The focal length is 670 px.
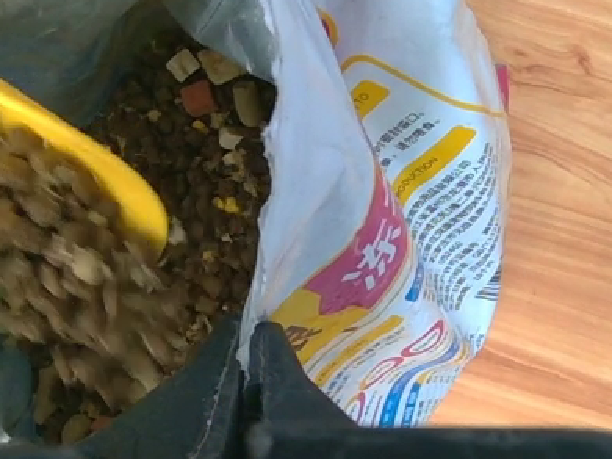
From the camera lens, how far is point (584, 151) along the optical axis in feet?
1.33

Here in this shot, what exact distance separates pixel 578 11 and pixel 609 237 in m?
0.13

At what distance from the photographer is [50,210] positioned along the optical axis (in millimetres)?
149

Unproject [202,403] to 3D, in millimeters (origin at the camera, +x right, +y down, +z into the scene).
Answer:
(-15, 24, 93)

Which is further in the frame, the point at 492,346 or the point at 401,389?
the point at 492,346

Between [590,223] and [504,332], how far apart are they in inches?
3.27

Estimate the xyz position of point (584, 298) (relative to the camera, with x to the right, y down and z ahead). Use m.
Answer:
(0.169, 0.042, 0.414)

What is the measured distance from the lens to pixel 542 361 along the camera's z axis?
16.45 inches

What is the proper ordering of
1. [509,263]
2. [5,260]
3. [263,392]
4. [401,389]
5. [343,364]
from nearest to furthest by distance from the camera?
1. [263,392]
2. [5,260]
3. [343,364]
4. [401,389]
5. [509,263]

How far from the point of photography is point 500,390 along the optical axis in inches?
16.50

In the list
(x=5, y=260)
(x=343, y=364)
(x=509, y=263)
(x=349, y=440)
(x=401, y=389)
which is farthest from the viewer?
(x=509, y=263)

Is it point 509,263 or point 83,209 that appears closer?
point 83,209

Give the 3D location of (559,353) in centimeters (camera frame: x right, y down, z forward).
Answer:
(15.6, 7.6, 41.8)

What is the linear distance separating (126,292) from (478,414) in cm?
31.3

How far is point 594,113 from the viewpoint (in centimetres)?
40.2

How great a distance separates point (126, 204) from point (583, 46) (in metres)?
0.33

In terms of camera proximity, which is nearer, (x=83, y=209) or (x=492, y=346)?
(x=83, y=209)

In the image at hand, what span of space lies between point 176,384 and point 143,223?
0.07 metres

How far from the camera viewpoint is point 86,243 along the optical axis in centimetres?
15.6

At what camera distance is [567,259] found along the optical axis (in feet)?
1.35

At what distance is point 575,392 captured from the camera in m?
0.42

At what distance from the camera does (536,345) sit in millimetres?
417
